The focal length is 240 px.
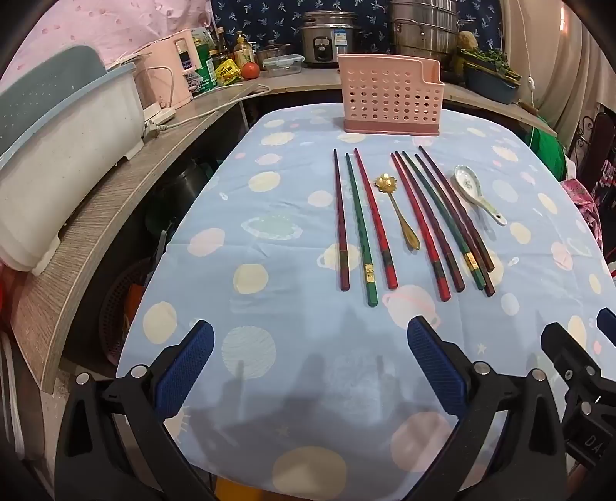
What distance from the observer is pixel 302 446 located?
124 mm

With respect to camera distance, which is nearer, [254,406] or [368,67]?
[254,406]

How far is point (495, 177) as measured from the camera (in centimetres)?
26.8

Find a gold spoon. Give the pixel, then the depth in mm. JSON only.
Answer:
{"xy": [396, 208], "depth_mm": 252}

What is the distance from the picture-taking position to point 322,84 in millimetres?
532

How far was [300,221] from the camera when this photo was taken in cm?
25.7

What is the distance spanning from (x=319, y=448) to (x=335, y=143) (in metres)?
0.396

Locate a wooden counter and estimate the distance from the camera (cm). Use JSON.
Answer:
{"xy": [115, 192], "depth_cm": 25.4}

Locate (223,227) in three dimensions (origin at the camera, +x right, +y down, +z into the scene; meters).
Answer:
(-0.101, -0.027, 0.267)

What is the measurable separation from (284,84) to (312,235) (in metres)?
0.579

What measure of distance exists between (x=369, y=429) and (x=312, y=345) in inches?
3.16

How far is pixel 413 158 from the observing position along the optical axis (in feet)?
1.022

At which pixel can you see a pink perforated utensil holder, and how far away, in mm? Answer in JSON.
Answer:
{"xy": [389, 98], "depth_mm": 321}

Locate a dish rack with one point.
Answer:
(57,146)

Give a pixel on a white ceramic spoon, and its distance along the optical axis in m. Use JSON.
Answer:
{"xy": [475, 190], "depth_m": 0.249}

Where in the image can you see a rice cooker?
[327, 39]

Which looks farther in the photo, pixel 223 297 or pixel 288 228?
pixel 288 228

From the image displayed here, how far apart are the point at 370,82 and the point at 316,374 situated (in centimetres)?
40.2

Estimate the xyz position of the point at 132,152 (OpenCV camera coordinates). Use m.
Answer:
(-0.334, -0.184, 0.327)

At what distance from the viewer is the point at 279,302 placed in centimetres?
19.9

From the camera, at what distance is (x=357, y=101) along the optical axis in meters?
0.339

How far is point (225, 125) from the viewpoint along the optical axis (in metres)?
0.596

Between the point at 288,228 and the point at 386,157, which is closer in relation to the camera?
the point at 288,228
